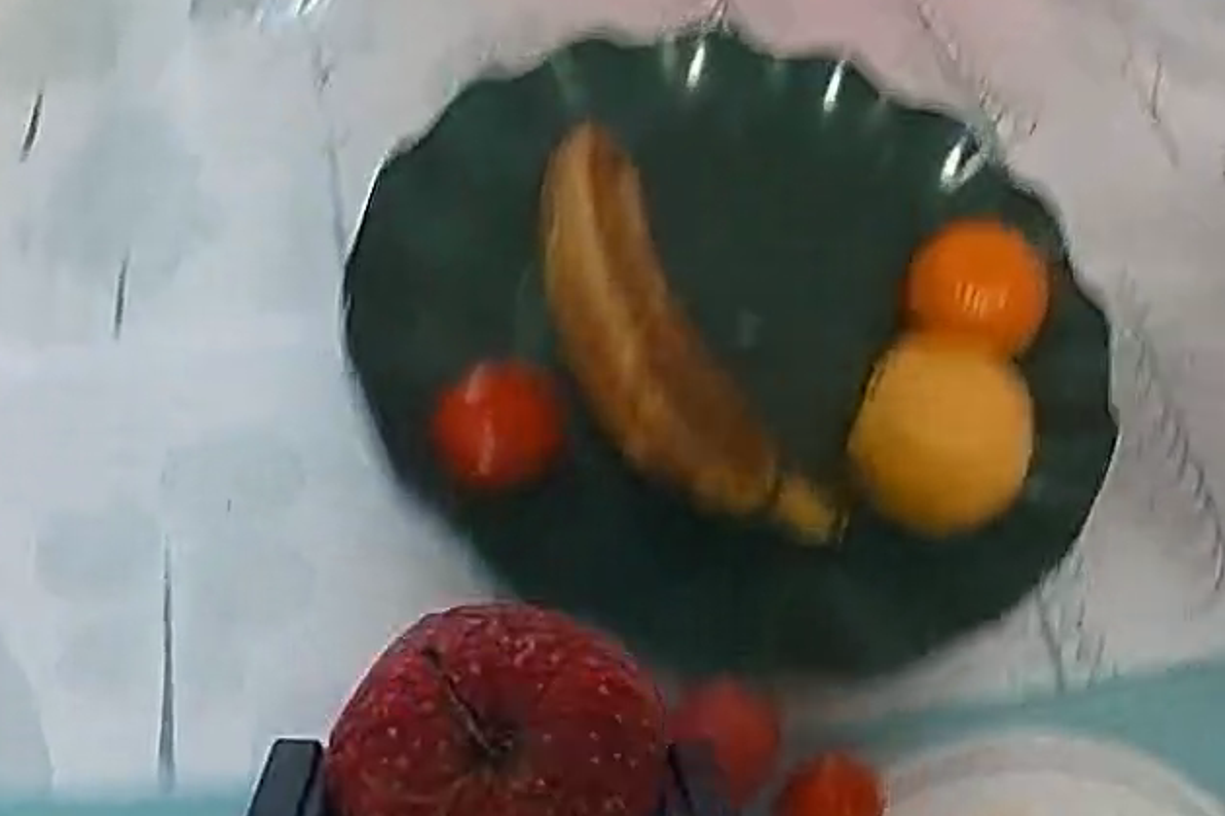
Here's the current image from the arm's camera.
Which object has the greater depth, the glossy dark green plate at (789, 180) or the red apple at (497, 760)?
The glossy dark green plate
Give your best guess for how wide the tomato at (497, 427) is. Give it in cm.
~3.6 cm
